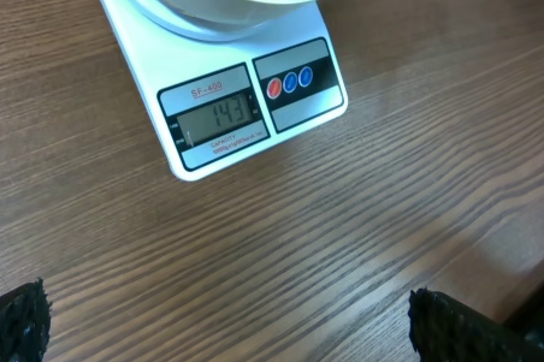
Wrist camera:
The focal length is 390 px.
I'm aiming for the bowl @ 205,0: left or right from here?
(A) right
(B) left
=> (B)
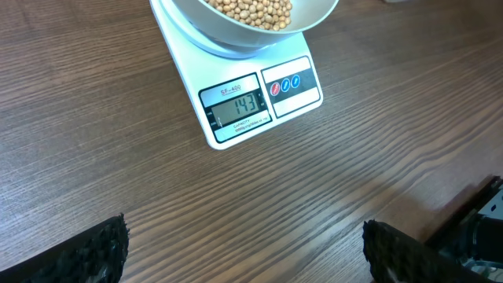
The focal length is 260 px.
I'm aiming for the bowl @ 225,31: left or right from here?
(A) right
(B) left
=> (B)
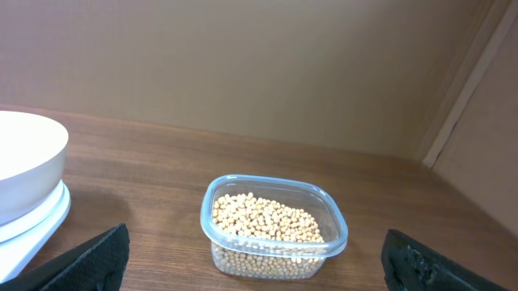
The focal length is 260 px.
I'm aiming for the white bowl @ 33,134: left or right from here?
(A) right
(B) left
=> (B)
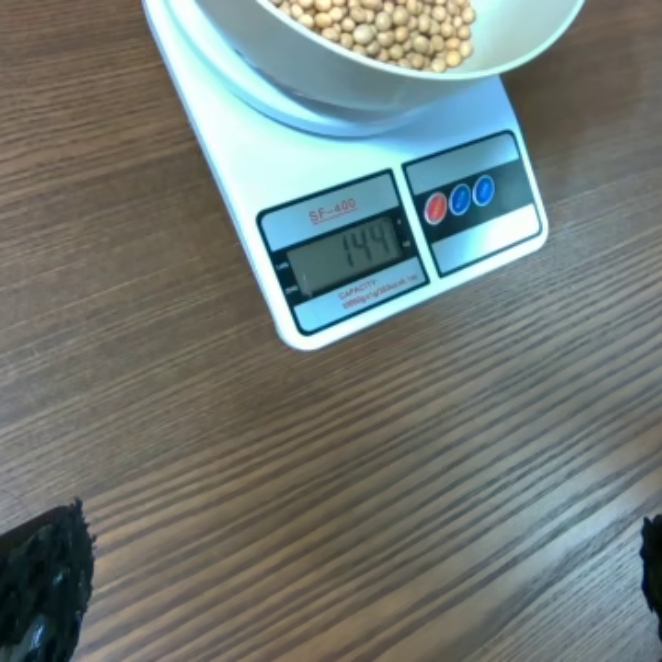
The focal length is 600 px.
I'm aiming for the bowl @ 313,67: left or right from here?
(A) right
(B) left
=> (B)
